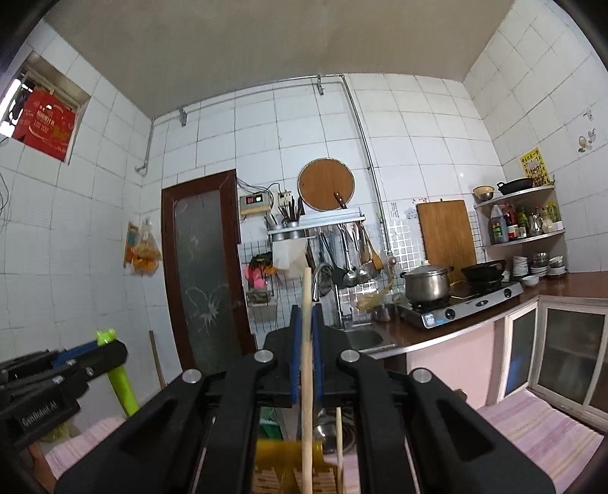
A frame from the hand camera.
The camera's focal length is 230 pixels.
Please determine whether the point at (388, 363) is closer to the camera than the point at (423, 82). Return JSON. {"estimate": true}
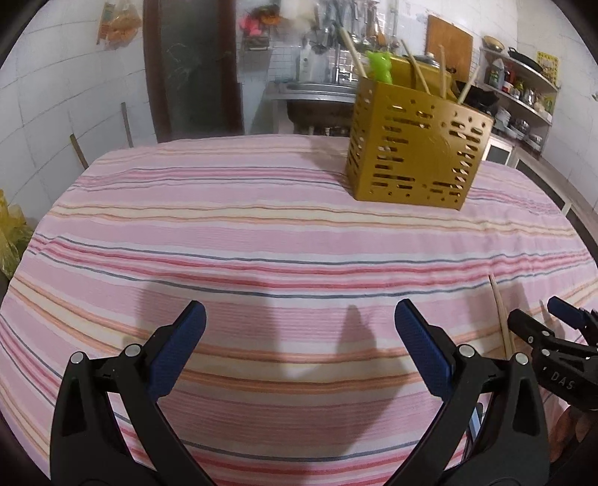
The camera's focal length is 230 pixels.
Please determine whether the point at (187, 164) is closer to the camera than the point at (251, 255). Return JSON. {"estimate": false}
